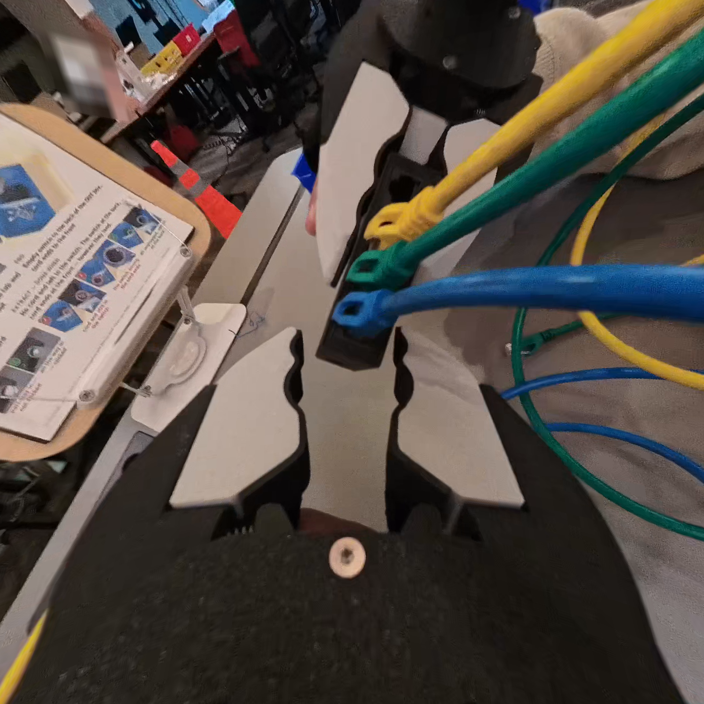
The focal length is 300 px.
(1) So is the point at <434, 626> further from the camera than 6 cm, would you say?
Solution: No.
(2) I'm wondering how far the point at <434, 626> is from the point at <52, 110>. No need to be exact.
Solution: 484 cm.
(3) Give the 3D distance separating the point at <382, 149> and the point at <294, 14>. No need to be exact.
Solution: 388 cm.
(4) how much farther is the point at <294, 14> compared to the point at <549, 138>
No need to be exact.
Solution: 241 cm.
